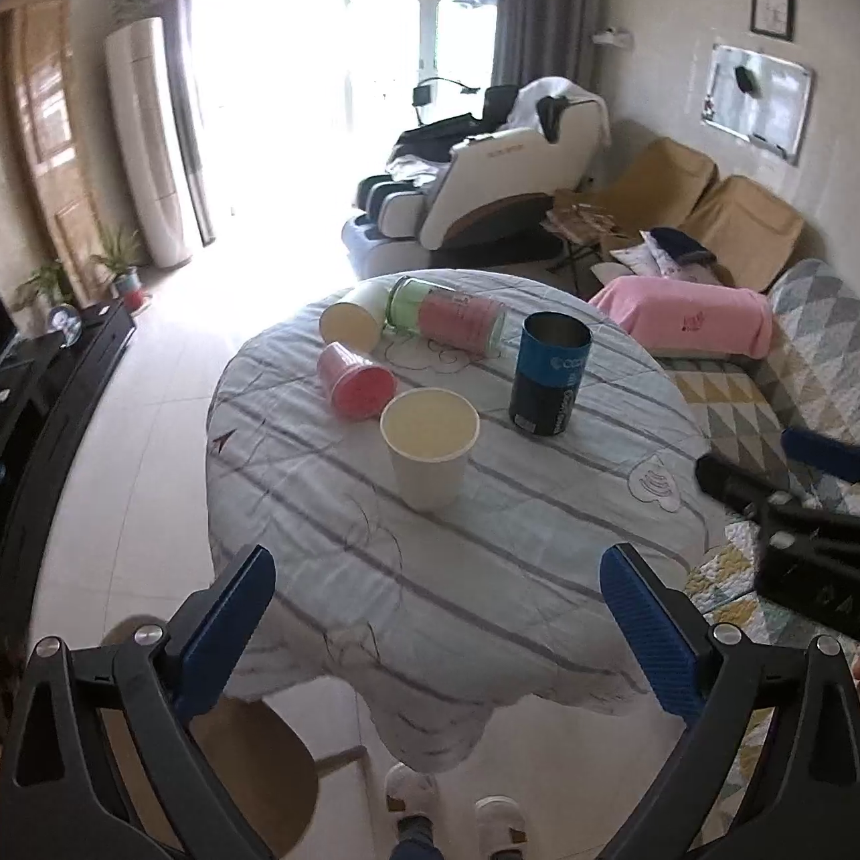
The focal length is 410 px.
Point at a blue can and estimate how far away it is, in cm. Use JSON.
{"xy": [557, 384], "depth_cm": 35.1}
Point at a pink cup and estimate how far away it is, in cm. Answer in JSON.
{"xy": [356, 384], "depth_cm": 38.1}
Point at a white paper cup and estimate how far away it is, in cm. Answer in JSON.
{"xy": [430, 429], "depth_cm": 31.4}
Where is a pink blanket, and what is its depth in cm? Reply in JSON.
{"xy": [661, 311], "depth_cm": 89.3}
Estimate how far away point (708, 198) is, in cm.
123.0
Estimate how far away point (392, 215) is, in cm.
166.2
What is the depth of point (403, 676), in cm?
26.4
